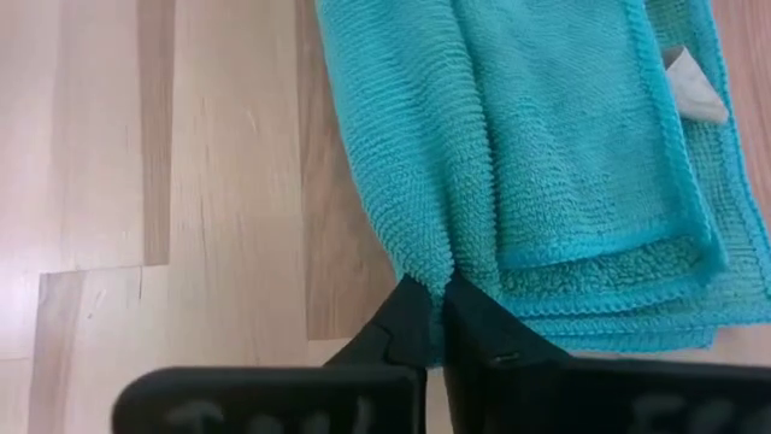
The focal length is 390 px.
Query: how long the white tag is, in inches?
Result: 1 inch
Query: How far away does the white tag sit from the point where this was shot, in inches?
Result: 4 inches
